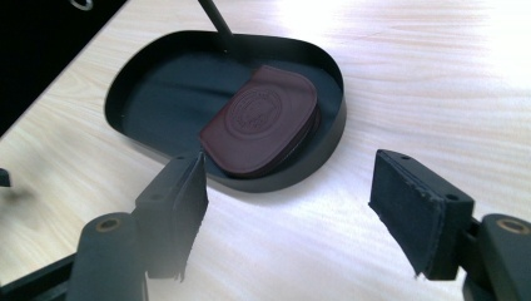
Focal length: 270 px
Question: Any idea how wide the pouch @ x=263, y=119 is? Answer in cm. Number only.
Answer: 10.8

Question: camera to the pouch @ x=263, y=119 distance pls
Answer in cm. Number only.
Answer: 23.2

